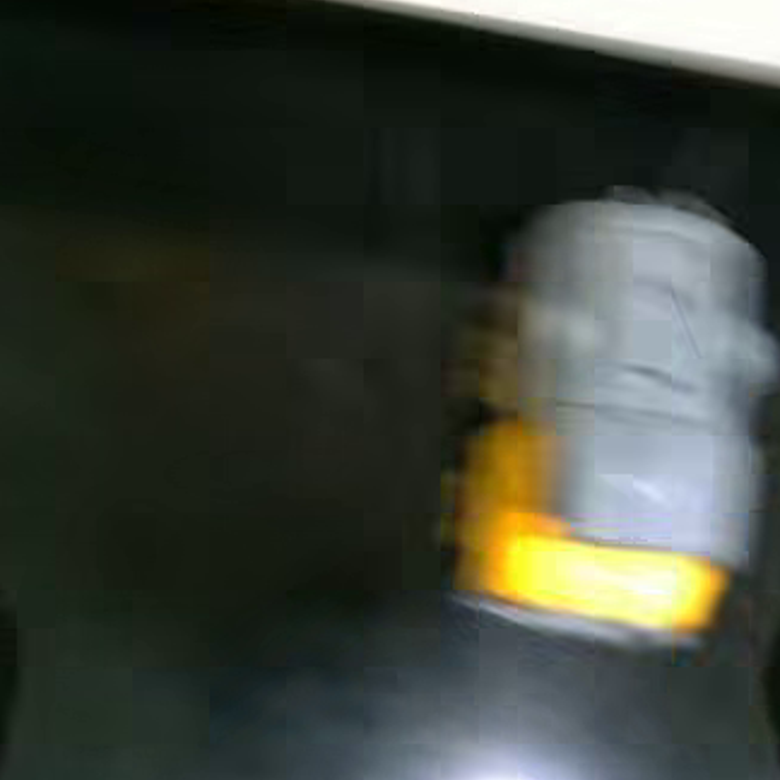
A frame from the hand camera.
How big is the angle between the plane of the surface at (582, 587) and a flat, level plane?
50°
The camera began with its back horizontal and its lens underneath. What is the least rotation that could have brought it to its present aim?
17°
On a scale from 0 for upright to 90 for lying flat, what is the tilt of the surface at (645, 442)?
83°
